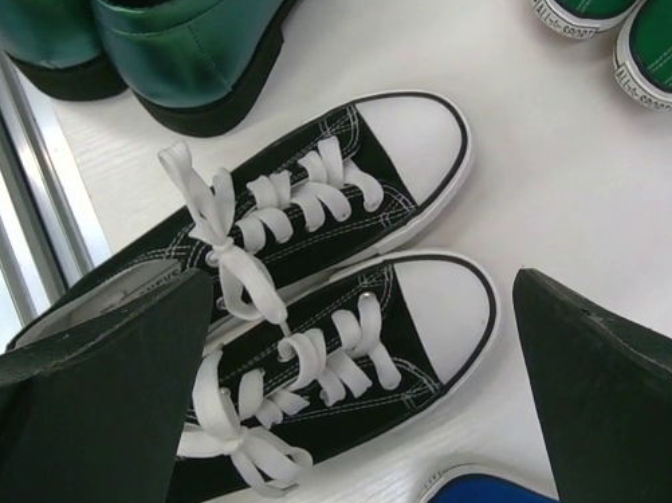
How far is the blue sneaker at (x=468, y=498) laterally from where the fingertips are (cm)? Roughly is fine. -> 5 cm to the right
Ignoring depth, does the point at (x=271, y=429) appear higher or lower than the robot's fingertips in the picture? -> lower
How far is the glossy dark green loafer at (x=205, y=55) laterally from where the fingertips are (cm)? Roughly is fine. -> 8 cm to the left
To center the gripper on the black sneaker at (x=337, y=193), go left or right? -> left
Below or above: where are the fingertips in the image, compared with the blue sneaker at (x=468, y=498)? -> above
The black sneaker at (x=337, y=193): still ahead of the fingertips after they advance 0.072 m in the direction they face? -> yes
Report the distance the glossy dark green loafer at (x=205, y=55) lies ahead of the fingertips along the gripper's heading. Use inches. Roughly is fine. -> 6 in
